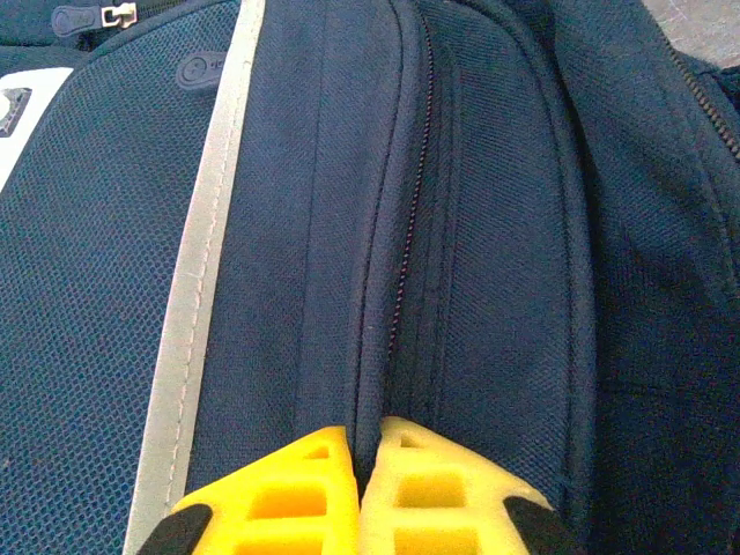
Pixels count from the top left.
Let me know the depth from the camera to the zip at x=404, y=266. about 9.3cm
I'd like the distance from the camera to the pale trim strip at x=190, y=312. about 11.3cm
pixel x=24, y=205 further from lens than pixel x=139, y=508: yep
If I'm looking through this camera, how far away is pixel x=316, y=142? about 11.8cm
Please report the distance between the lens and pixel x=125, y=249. about 12.4cm
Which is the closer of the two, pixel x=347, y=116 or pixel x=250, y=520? pixel x=250, y=520
